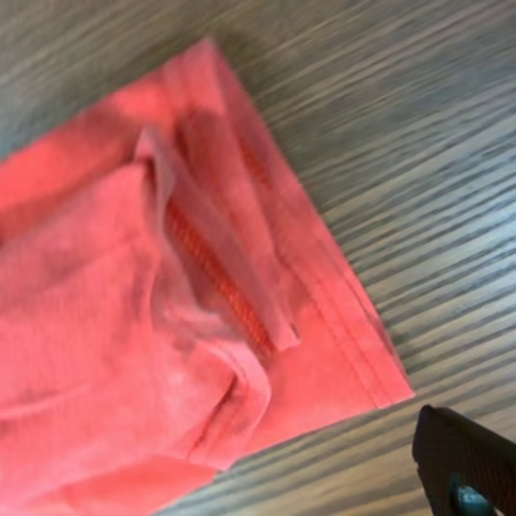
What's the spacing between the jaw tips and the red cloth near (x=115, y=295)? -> around 0.074 metres
